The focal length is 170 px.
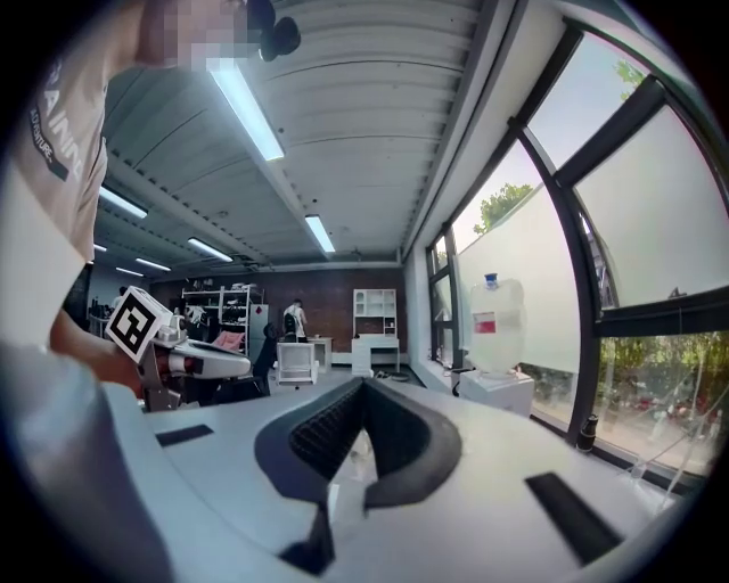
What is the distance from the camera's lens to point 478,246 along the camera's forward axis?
171.5 cm

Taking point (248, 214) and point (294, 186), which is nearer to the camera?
point (294, 186)

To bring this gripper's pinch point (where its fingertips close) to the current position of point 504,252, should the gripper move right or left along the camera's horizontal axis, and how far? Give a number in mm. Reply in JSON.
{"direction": "right", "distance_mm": 1262}

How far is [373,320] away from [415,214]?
8.632 ft

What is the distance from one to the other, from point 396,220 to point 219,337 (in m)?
4.466

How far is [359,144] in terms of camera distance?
1462 millimetres

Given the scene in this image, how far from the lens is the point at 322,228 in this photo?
2499 mm

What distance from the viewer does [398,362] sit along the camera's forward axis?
3703 millimetres

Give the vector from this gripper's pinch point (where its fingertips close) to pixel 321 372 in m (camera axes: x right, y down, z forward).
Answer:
(-1.018, 1.773, 3.488)

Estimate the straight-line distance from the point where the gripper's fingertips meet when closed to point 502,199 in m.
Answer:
1.925

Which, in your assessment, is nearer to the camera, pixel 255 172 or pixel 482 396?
pixel 482 396

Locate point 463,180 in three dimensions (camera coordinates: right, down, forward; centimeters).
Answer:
(105.8, -123.6, 155.6)

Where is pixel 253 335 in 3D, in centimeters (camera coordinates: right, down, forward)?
(-280.2, 106.7, 371.3)

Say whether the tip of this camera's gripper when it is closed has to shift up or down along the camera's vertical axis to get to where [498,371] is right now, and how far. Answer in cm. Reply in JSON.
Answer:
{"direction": "down", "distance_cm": 33.3}

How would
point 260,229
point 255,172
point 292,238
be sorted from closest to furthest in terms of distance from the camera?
1. point 255,172
2. point 260,229
3. point 292,238

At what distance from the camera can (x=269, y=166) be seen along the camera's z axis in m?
1.445

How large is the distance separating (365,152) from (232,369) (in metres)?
2.146

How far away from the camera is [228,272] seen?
4.474m

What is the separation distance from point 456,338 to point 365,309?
91.83 inches

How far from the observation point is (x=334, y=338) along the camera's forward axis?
425.2 cm

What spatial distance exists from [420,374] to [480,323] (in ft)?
8.386

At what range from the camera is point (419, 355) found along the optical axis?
3.072 meters

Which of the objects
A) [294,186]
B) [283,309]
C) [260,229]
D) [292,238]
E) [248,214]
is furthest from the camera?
[283,309]

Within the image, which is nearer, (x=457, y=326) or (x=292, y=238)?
(x=457, y=326)

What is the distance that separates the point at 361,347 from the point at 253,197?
341.3 centimetres

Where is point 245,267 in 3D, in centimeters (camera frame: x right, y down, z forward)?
(-345.8, -71.4, 425.6)

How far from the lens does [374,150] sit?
1.551m
